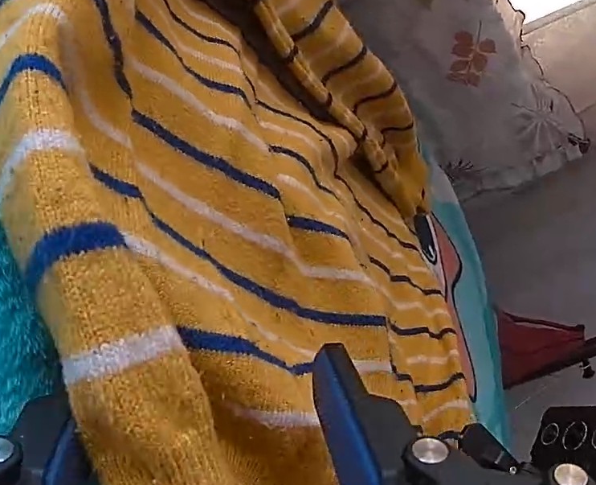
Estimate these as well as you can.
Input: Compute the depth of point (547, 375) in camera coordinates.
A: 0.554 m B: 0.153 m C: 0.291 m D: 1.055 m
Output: D
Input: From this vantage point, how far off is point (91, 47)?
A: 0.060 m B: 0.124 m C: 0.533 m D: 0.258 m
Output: B
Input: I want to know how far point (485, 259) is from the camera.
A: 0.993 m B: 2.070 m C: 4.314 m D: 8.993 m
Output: A
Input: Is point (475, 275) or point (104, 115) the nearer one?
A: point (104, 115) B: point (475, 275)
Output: A
